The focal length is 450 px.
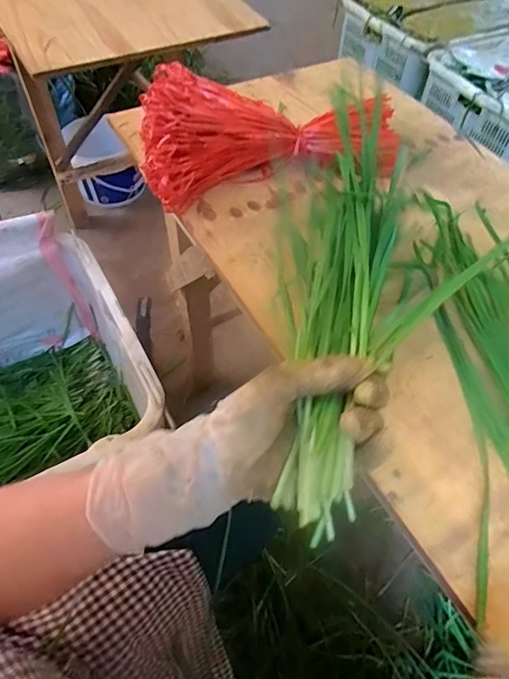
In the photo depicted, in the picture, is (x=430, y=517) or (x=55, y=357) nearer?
(x=430, y=517)

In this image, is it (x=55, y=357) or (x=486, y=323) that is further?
(x=55, y=357)

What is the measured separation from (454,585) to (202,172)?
480 mm

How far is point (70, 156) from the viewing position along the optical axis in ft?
3.971

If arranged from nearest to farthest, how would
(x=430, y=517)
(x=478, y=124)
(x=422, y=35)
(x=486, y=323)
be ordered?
1. (x=430, y=517)
2. (x=486, y=323)
3. (x=478, y=124)
4. (x=422, y=35)

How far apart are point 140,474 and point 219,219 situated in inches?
13.54

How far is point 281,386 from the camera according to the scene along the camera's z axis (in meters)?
0.260

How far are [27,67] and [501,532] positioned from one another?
2.902 ft

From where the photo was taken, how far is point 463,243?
52.1 centimetres

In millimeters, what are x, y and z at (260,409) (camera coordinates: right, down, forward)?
(3, 41, 259)

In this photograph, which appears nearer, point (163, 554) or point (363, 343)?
point (363, 343)

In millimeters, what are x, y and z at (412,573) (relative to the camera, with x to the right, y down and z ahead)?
(305, 450, 858)

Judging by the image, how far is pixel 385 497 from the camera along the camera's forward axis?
35.5 cm

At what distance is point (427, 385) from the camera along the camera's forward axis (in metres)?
0.412

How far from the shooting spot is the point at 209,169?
0.539m

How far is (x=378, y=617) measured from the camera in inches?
32.15

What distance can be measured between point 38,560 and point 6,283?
2.201 ft

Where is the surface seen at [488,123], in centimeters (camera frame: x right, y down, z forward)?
(66.8, -61.9, 127.4)

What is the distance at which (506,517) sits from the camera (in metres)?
0.349

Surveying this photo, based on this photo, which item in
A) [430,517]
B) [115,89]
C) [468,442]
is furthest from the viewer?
[115,89]

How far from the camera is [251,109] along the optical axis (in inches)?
22.09

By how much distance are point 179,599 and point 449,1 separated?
6.820 feet

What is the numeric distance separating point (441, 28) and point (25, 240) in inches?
60.44
